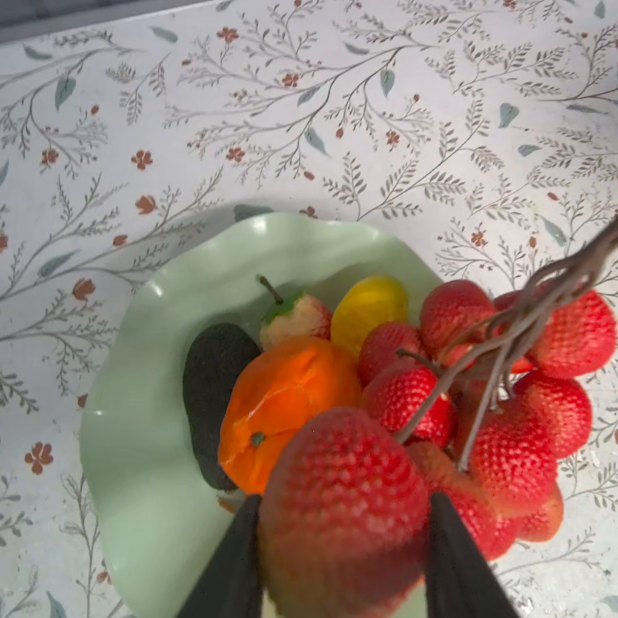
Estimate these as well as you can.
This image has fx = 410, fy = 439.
Input: By the rule that equal-sized things look smaller with distance, which of two equal-sized objects at these positions would seem smallest, the dark avocado or the red strawberry at column 344, row 505?
a: the red strawberry
b: the dark avocado
Output: b
Input: For an observer opposite the camera and looking at it, does the red strawberry at column 344, row 505 appear to the left of the dark avocado?
a: no
b: yes
Output: b
Input: First claim: the dark avocado is not nearer the camera than the red strawberry at column 344, row 505. Second claim: the red strawberry at column 344, row 505 is not nearer the camera than the dark avocado. Which is accurate, the first claim or the second claim?
a: the second claim
b: the first claim
Output: b
Input: Scanning the photo from the right edge inward, does the red strawberry at column 344, row 505 show up later than the dark avocado?
a: yes
b: no
Output: b
Input: On a centred gripper, which side is a bumper pad against the pale green fruit bowl at column 162, row 517 least needed, left or right?
a: right
b: left
Output: a
